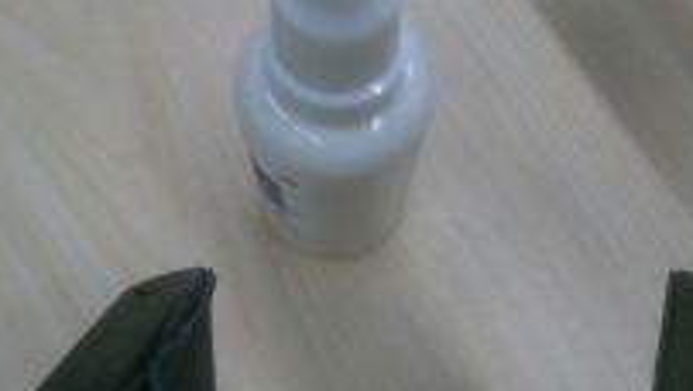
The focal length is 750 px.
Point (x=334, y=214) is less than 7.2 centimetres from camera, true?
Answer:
no
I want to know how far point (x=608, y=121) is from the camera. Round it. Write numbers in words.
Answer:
seventeen centimetres
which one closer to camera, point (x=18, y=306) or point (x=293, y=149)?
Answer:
point (x=293, y=149)
